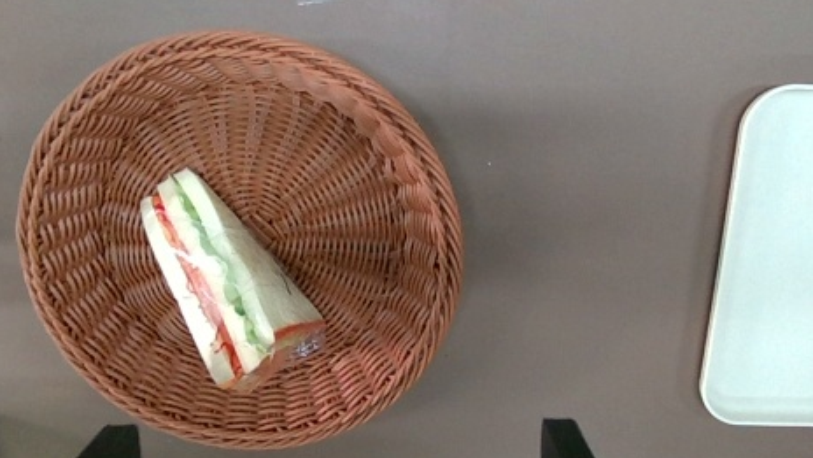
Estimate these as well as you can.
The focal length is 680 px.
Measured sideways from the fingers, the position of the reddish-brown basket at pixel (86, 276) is 20.2 cm to the left.
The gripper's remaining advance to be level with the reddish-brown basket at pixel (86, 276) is 31.8 cm.
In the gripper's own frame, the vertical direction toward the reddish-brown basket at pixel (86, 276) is down.
